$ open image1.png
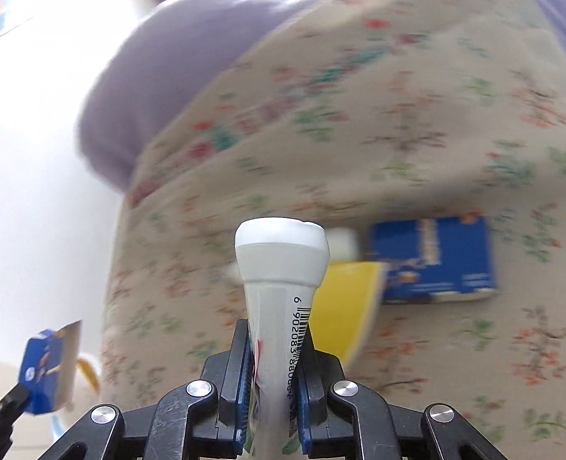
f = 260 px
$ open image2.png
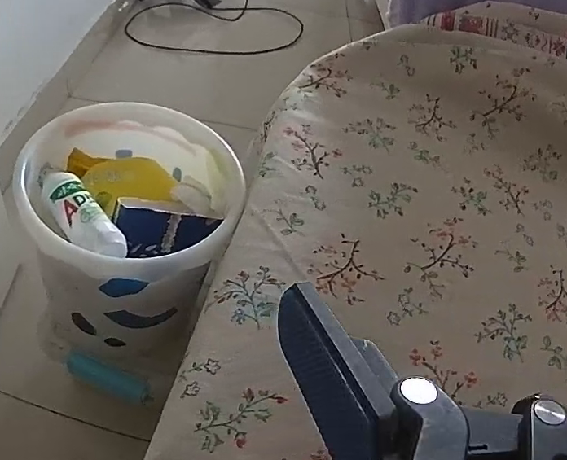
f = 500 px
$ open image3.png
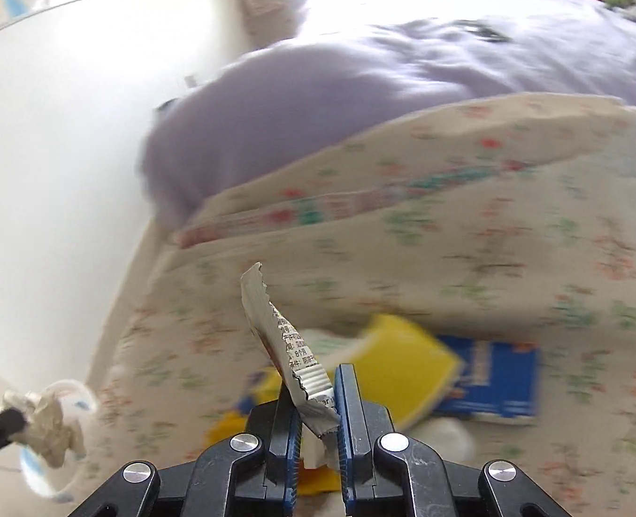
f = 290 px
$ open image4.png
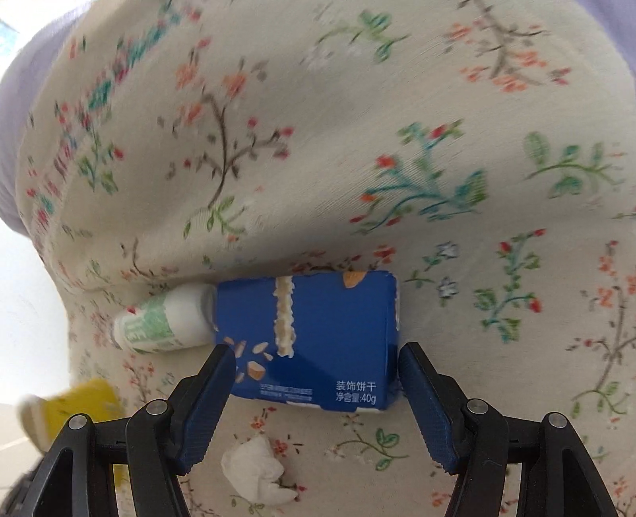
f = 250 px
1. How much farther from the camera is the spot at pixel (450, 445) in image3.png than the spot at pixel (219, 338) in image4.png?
2.8 cm
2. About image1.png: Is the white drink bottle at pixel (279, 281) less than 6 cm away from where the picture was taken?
No
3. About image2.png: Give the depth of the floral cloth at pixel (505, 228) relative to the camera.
43.5 cm
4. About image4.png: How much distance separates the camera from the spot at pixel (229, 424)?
16.0 cm
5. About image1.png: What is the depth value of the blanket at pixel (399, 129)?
17.3 cm
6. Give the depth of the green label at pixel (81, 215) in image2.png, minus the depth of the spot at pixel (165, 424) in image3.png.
13.4 cm
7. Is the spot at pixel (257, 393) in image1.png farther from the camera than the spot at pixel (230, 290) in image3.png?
No
